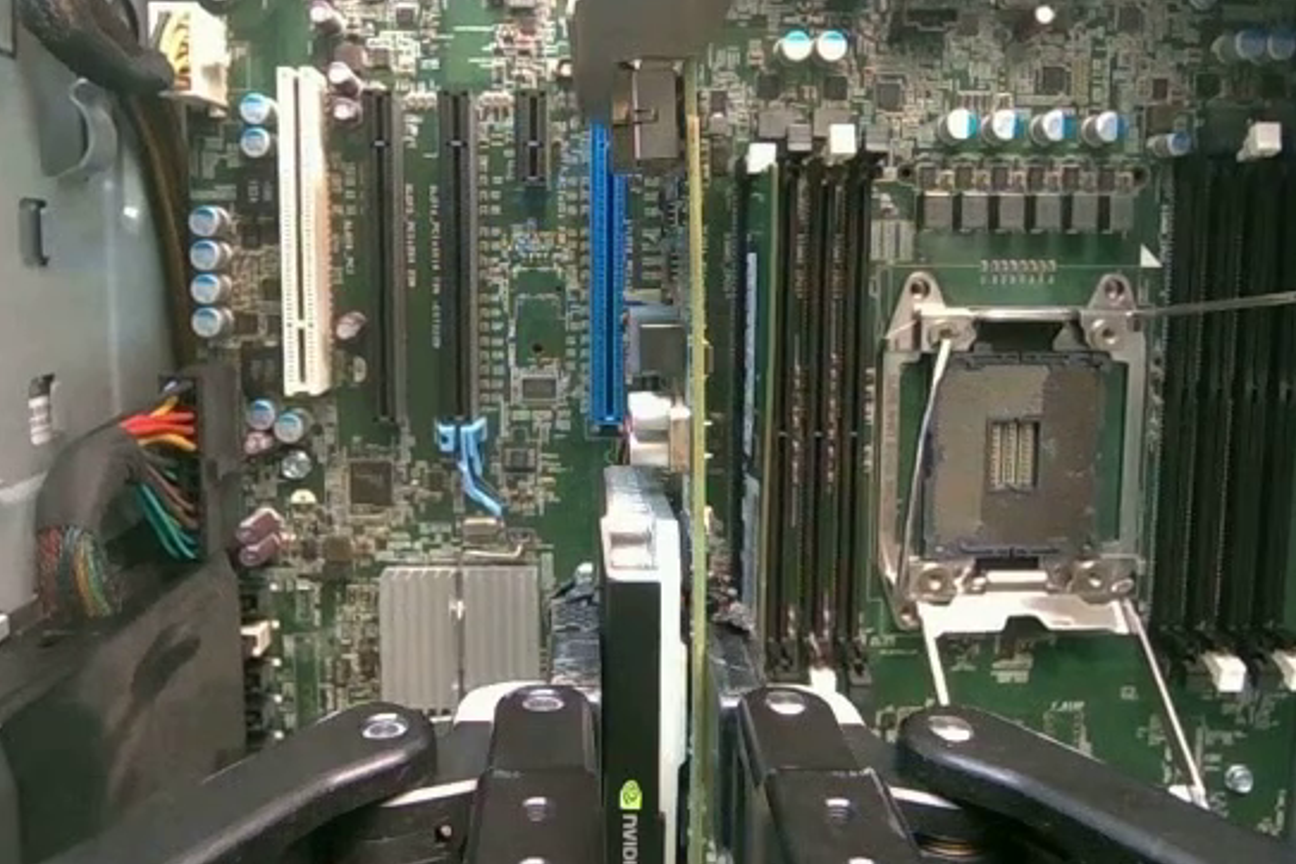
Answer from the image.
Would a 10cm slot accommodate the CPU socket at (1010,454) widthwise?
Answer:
yes
